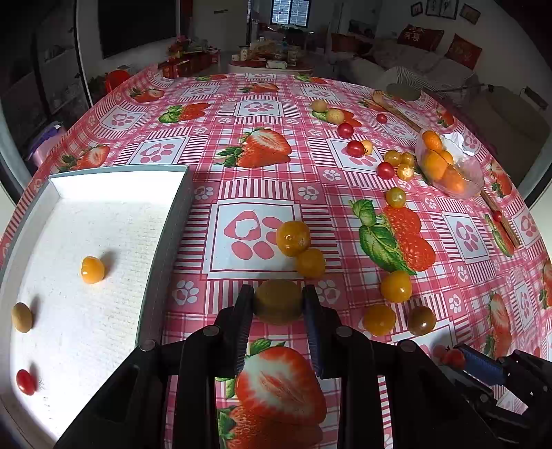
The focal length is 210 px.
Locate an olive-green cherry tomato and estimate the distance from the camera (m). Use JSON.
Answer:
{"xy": [277, 305], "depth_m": 0.104}

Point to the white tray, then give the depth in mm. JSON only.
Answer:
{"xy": [165, 241], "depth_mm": 118}

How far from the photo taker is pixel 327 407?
9.6 centimetres

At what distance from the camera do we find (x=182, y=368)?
0.056m

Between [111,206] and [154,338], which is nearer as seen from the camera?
[154,338]

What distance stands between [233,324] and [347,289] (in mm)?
91

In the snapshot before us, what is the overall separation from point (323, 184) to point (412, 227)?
100 mm

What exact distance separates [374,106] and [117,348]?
22.13 inches

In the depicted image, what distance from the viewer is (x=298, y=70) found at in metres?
1.283

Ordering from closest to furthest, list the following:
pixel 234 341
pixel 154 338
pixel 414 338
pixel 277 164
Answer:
1. pixel 234 341
2. pixel 154 338
3. pixel 414 338
4. pixel 277 164

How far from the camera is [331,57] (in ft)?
7.996

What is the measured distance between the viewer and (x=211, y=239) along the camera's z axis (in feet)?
0.513

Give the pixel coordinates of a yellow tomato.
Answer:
[92, 269]

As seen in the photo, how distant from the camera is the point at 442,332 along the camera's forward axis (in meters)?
0.124

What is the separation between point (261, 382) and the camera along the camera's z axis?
0.104 m

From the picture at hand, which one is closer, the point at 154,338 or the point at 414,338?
the point at 154,338

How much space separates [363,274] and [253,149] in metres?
0.172

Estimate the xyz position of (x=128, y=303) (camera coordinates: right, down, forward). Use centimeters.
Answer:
(-10.4, 4.7, 11.6)

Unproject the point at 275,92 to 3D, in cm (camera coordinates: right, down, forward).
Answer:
(-0.5, -28.3, 35.1)

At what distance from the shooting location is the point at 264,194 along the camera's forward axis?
0.185 meters
